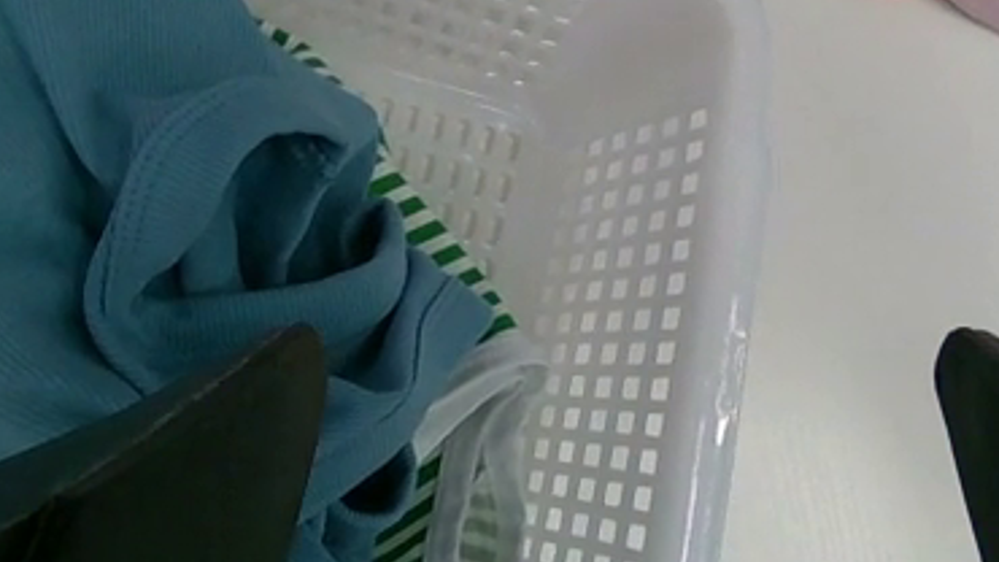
10 centimetres forward along the gripper axis — would that still leave it short of the blue garment at (1, 144)?

no

L/R offset to the white basket at (703, 90) from the tips? Answer in cm.

right: 1.7

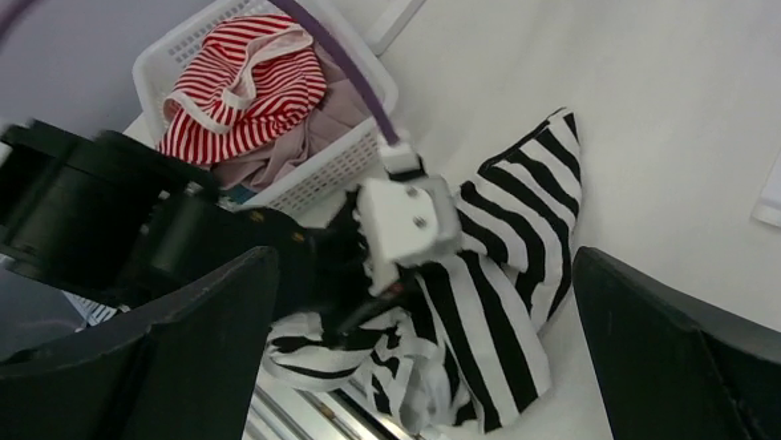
10 centimetres forward along the gripper axis — would that still leave it short of the white basket at (319, 178)?

yes

L/R offset to the white basket at (319, 178) from the tips? Answer in cm.

left: 11.6

